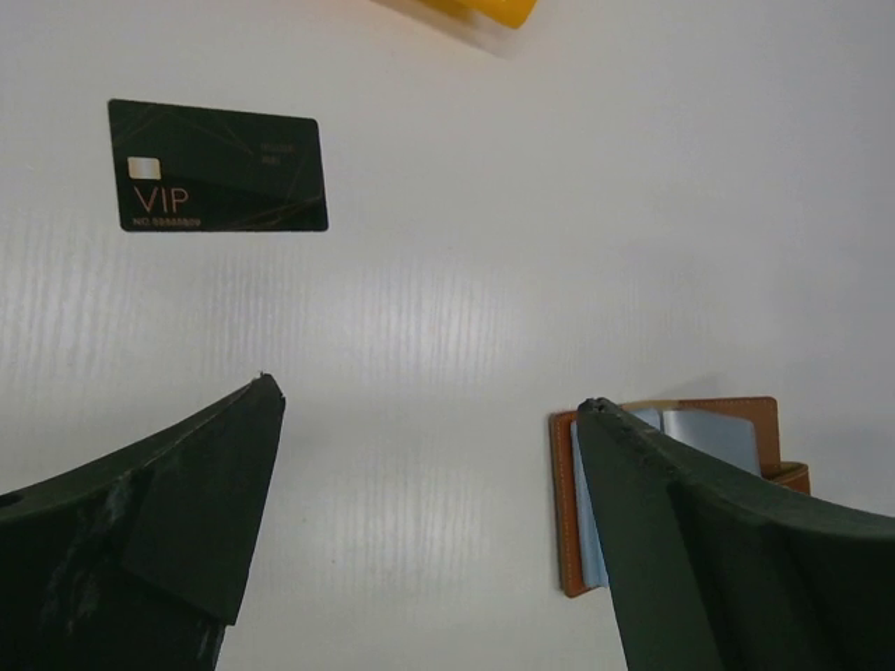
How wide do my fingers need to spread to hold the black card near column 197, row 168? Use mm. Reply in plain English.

A grasp on the black card near column 197, row 168 requires a jaw opening of about 52 mm.

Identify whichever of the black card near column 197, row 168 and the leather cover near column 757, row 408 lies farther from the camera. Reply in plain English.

Between the leather cover near column 757, row 408 and the black card near column 197, row 168, the one that lies farther from the camera is the leather cover.

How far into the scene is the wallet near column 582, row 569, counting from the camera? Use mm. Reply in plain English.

Relative to the camera, the wallet near column 582, row 569 sits at a depth of 304 mm.

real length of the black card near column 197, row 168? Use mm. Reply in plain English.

Physically, the black card near column 197, row 168 is about 83 mm in length.

